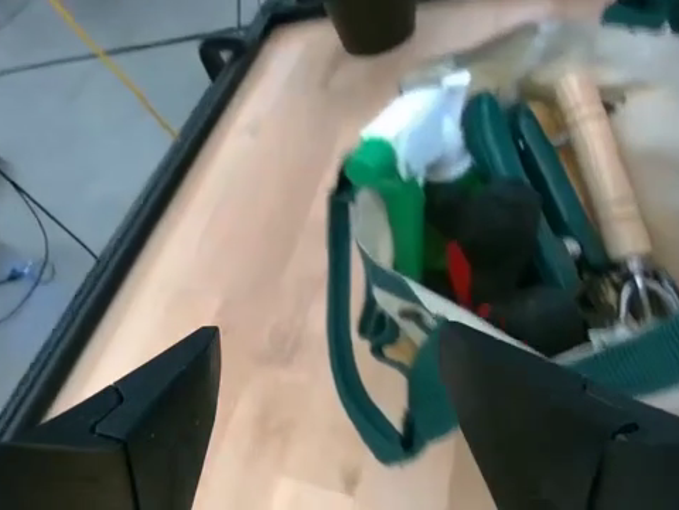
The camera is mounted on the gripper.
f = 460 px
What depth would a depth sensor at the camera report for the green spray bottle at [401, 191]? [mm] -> Approximately 183 millimeters
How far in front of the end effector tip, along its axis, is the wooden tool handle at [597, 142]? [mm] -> Approximately 108 millimeters
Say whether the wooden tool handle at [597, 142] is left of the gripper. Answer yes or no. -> No
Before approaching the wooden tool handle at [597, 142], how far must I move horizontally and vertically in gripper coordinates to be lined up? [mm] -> Right by 128 millimeters, then up by 36 millimeters
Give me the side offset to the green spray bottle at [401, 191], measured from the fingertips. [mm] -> Right by 37 millimeters
